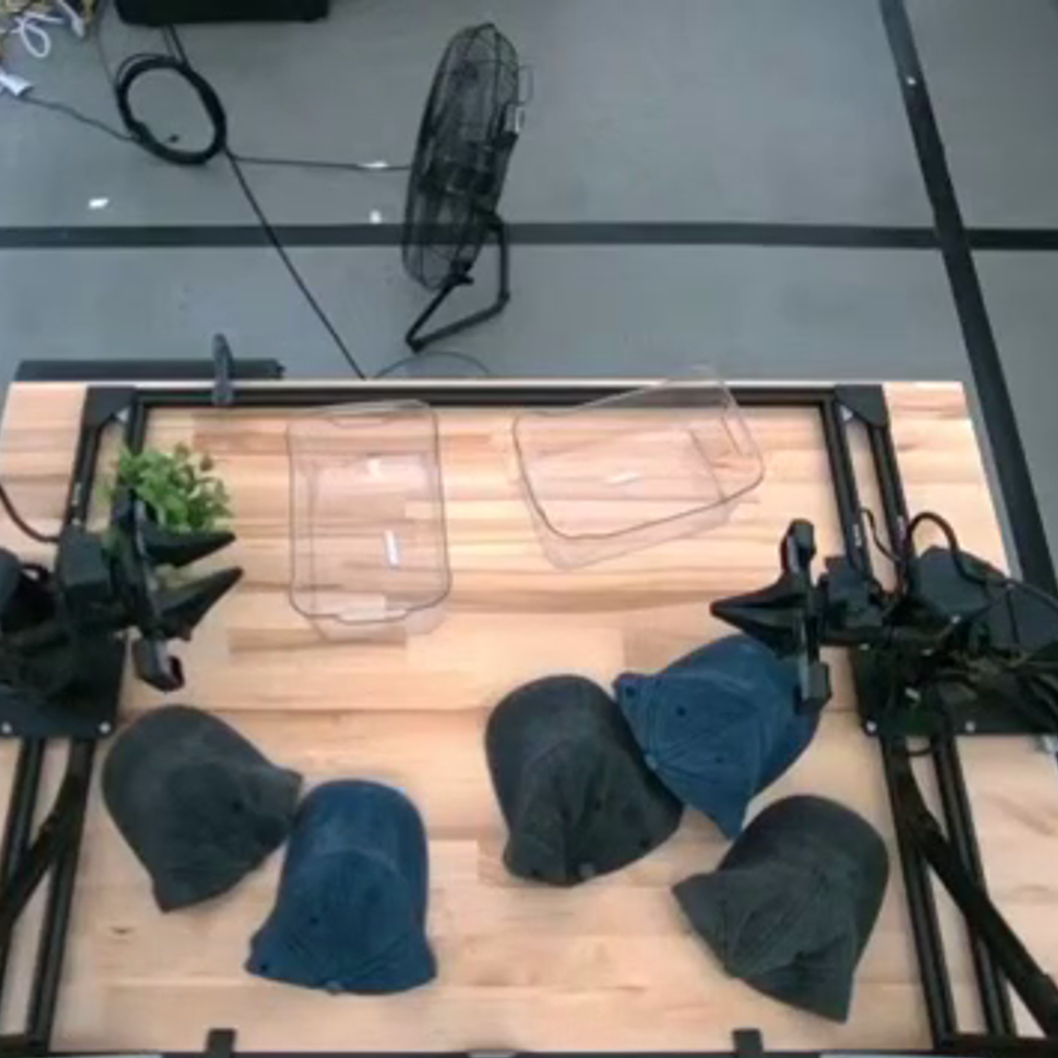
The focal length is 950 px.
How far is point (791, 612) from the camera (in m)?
0.857
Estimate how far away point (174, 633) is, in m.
0.790
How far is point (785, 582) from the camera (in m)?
0.875
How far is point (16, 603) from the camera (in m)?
0.753
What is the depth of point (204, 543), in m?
0.816
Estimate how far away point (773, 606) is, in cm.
89.5
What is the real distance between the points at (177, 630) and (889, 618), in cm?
62.4
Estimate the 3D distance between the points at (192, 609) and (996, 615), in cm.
71.1
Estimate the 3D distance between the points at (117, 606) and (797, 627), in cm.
58.4
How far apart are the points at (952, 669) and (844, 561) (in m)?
0.185
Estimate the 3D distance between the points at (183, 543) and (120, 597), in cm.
6.8
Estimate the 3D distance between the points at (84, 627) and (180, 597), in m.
0.086
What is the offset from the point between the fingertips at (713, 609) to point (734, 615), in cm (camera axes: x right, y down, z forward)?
1.6, 0.5, -1.3
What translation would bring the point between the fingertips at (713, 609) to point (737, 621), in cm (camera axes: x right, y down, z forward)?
2.0, 1.1, -0.7
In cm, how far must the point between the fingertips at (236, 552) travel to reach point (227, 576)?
2.5
